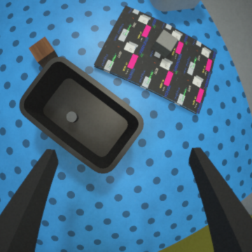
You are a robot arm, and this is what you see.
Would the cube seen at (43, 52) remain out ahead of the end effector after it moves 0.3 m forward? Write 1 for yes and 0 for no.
0
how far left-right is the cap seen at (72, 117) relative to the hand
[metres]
left 0.072 m
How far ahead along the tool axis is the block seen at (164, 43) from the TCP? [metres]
about 0.184 m
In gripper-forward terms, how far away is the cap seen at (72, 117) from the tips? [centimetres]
about 11.6 cm
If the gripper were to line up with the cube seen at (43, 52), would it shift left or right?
left
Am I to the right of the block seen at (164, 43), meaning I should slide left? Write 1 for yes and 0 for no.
0
